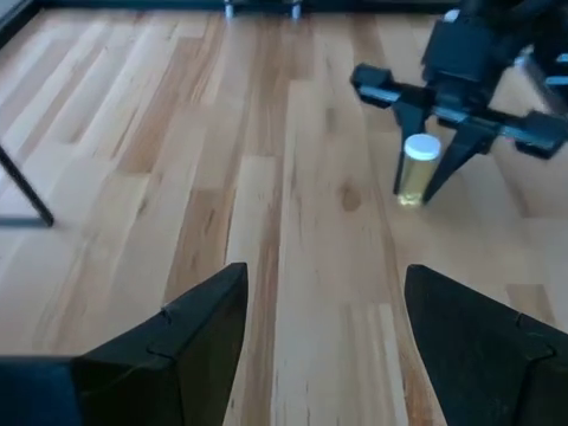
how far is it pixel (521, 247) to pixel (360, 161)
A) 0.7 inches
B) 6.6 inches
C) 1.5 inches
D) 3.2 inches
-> B
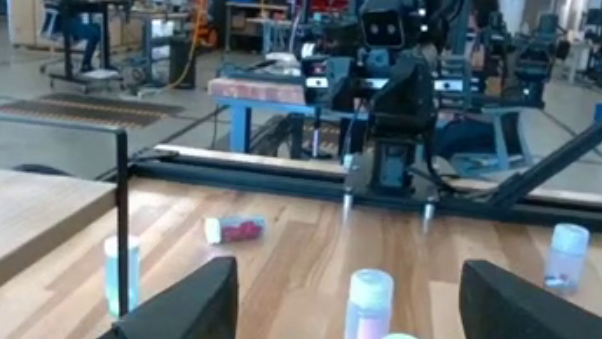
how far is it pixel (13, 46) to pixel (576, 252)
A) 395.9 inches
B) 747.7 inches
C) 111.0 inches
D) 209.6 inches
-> D
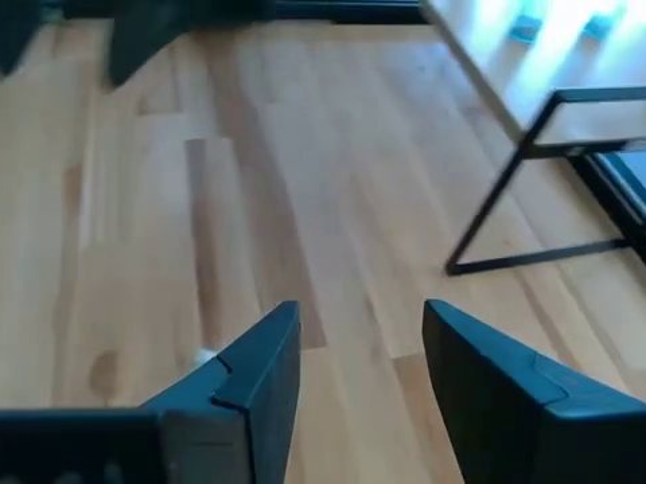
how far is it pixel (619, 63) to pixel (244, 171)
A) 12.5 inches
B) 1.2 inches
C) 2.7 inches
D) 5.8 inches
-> A
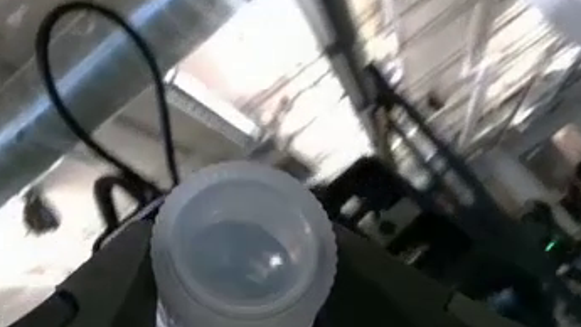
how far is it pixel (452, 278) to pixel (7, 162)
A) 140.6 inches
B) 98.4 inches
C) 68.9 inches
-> B
